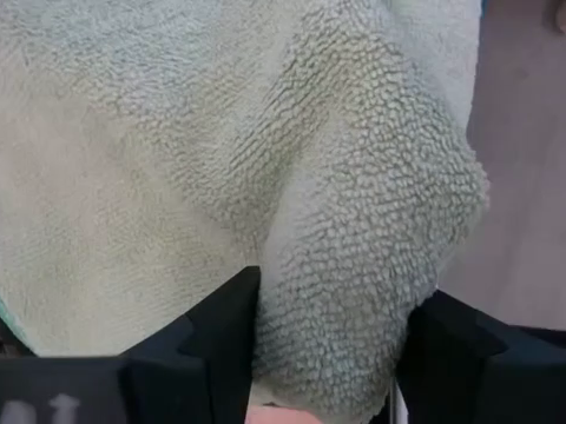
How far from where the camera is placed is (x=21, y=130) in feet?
0.412

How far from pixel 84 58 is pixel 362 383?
11.7 centimetres

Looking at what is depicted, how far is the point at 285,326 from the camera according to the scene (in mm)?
84

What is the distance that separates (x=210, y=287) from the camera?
0.118 m

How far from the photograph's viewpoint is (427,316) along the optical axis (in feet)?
0.246

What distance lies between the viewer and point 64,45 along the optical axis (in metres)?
0.114

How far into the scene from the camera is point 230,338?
7.0cm

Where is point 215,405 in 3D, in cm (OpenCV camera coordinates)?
(-1.1, 3.2, 6.1)

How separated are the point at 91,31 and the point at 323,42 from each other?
0.077m

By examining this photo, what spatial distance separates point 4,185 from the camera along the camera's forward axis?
0.133 metres

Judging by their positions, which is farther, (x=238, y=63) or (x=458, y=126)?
(x=238, y=63)

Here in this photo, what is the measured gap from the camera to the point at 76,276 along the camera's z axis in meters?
0.134

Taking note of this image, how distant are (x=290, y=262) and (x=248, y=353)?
23 mm

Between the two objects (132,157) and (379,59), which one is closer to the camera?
(379,59)

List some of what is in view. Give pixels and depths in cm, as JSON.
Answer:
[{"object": "green towel", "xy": [342, 271], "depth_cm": 7.9}]

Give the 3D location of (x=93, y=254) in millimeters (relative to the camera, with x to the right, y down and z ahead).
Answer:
(-65, 15, 131)

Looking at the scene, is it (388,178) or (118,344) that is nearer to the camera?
(388,178)

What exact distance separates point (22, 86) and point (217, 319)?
10.5 cm
